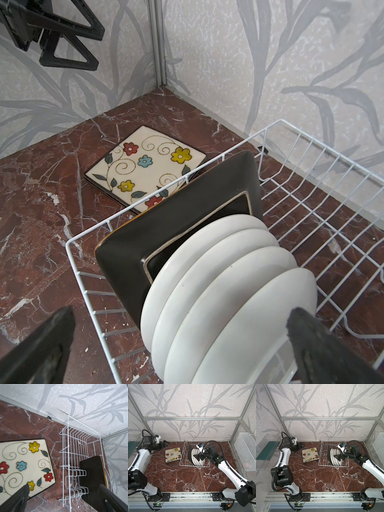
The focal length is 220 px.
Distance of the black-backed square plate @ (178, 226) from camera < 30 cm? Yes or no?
Yes
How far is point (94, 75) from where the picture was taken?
The camera is 65.1 cm from point (94, 75).
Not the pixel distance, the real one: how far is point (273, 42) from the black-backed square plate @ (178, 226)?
45.2 cm
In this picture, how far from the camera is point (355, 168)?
The depth is 46.8 cm.
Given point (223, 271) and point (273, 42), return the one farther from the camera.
The more distant is point (273, 42).
